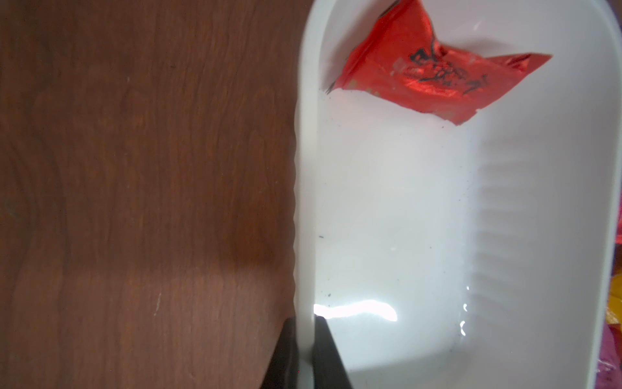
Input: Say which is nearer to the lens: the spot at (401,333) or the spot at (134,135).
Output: the spot at (134,135)
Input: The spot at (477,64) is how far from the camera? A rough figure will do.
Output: 102 millimeters
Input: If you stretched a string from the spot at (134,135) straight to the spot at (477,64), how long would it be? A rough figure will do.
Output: 176 millimeters
